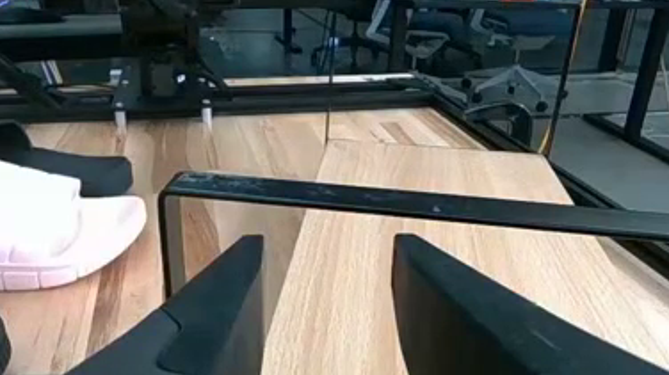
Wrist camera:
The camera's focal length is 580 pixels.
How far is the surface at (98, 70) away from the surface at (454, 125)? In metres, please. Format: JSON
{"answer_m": 0.588}
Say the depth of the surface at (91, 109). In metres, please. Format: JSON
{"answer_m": 0.698}
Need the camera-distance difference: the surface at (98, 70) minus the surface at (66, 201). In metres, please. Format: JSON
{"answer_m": 0.519}
